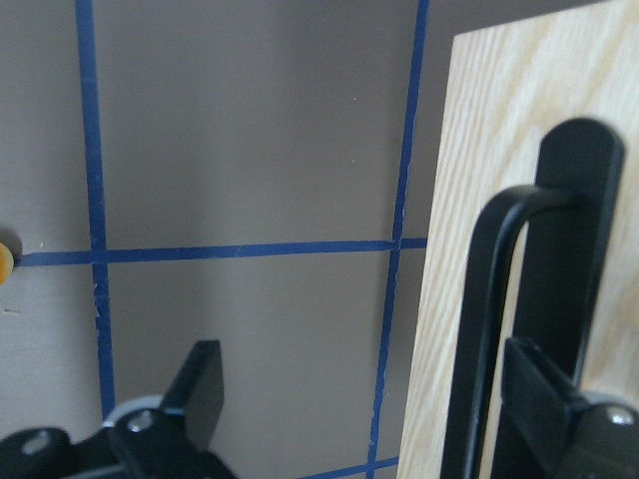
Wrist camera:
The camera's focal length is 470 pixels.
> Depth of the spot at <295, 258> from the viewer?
387 millimeters
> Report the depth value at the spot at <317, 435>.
442 millimeters
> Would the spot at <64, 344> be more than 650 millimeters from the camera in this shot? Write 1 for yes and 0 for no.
0
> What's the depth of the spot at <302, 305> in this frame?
400 millimeters
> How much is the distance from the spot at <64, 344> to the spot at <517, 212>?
335 millimeters
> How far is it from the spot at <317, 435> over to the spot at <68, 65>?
366 millimeters
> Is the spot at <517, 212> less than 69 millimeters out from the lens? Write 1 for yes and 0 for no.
0
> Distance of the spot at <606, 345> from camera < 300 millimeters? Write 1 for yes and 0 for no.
1
